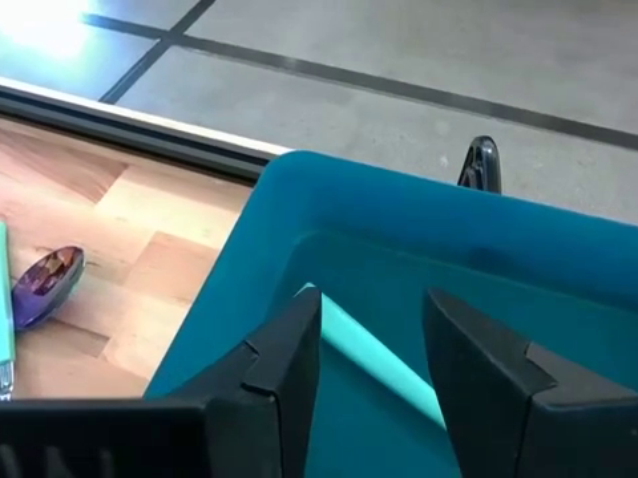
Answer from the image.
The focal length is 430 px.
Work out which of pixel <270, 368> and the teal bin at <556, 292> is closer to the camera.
Going with pixel <270, 368>.
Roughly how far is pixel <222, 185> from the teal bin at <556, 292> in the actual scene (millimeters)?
Best guess: 228 mm.
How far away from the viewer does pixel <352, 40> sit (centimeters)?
Depth: 173 cm.
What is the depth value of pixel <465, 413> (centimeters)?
It's 8 cm away.
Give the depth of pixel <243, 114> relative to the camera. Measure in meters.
I'd estimate 1.55 m.
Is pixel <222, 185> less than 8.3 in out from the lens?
No
